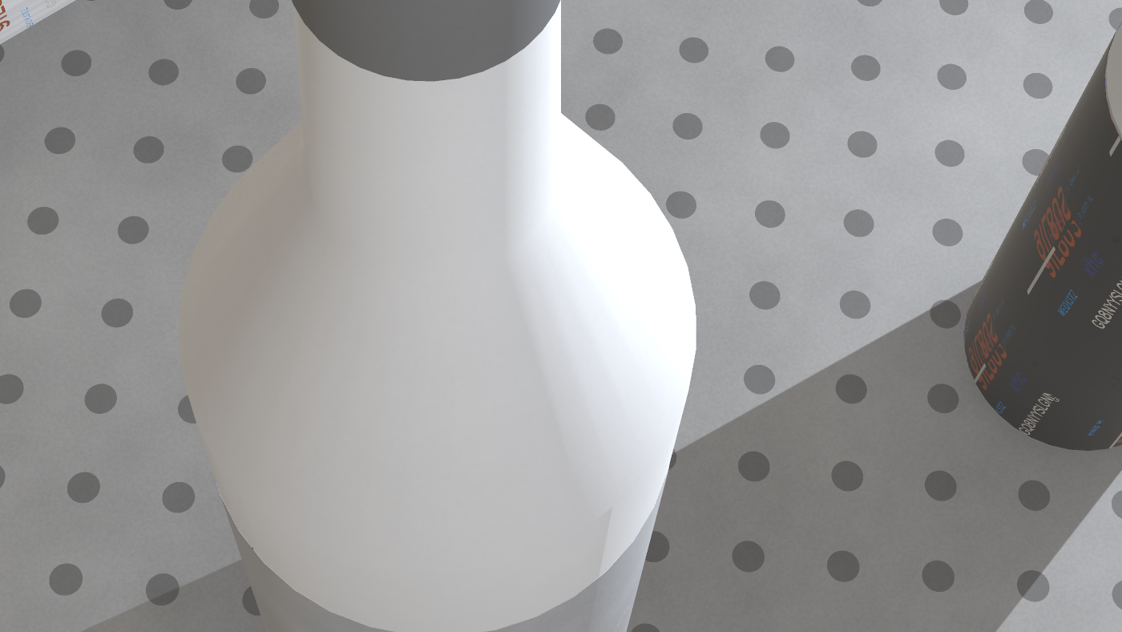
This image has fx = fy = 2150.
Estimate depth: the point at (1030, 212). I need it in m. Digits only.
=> 0.456
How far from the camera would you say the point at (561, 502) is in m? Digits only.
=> 0.299
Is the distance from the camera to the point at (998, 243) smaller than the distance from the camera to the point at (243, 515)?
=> No
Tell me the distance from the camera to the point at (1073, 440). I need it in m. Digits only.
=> 0.500
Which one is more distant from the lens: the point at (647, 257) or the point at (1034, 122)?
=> point at (1034, 122)
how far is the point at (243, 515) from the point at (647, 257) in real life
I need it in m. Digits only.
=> 0.074
